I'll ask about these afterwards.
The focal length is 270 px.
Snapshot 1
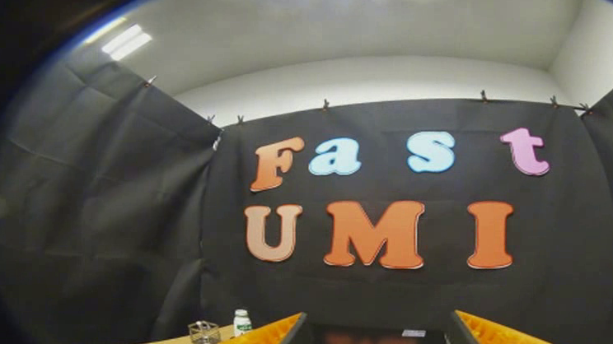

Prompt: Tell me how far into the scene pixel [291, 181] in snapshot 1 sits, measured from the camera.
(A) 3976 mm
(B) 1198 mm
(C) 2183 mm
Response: B

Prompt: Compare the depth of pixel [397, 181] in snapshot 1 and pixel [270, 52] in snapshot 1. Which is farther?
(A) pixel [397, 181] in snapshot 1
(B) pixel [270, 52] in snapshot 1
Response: B

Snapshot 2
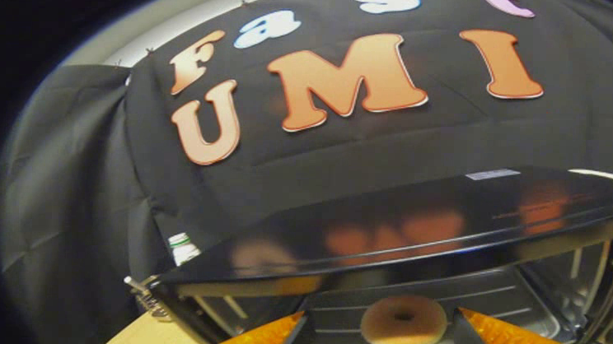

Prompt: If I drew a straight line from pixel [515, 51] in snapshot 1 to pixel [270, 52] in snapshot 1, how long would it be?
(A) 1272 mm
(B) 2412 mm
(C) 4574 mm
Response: B

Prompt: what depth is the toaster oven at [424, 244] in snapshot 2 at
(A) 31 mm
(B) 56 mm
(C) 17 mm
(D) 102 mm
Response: D

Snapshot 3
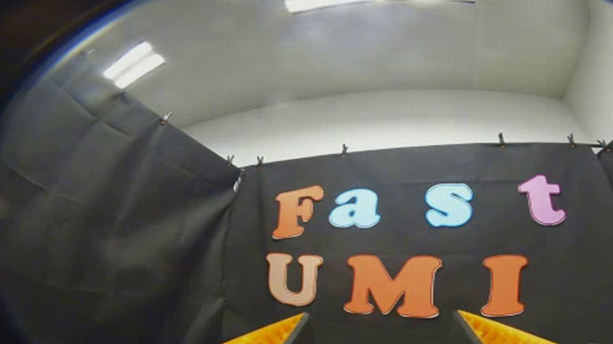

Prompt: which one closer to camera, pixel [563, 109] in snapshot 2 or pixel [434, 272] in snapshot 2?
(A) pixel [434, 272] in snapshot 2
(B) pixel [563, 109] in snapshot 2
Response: A

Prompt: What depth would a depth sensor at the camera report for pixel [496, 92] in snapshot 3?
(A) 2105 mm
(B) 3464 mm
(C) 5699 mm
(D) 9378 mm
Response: A

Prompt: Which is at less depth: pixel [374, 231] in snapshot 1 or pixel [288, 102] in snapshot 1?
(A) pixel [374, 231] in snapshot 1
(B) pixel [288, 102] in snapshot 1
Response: A

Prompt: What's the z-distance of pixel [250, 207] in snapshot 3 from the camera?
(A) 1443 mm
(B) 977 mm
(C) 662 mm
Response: A

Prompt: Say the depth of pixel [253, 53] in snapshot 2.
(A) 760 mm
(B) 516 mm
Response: A

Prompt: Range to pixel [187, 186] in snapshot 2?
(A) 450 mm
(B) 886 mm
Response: B

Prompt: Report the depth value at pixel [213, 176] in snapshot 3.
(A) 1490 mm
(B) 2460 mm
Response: A

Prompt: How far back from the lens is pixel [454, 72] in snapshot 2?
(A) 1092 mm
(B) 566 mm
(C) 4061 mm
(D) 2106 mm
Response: B

